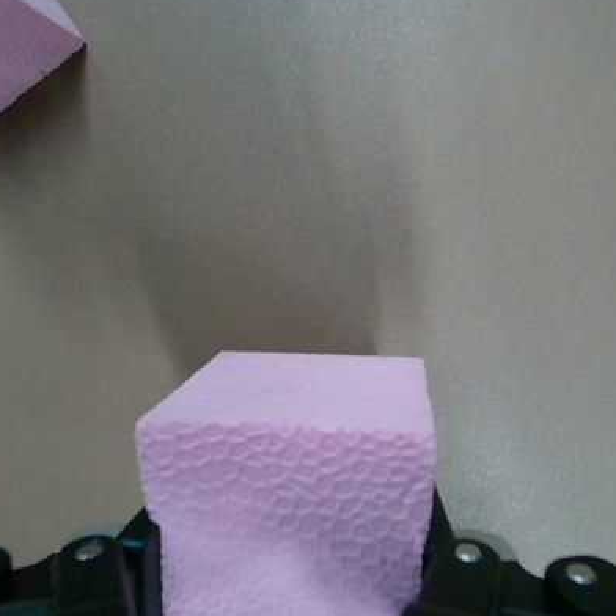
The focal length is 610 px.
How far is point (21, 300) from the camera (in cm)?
21.5
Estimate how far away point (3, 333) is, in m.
0.217
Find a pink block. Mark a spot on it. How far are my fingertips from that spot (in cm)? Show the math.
Where the fingertips would meet: at (303, 516), depth ≈ 16.4 cm
Pink block: at (289, 461), depth ≈ 11.5 cm
Ahead = object depth - fingertip depth = 11.5 - 16.4 = -4.9 cm
Right of the fingertips ≈ 0.1 cm
Down from the fingertips ≈ -2.9 cm
Straight-line distance = √(ahead² + right² + down²) = √((-4.9)² + 0.1² + (-2.9)²) = 5.7 cm
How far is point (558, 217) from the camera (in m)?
0.206
